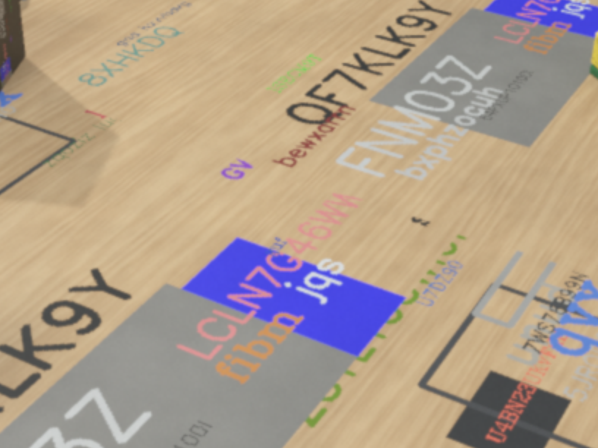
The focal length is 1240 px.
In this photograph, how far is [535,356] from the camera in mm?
529

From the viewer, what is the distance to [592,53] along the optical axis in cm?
73.7

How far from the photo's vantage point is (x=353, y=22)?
31.38 inches

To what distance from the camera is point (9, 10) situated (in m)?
0.710

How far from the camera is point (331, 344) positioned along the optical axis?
533mm
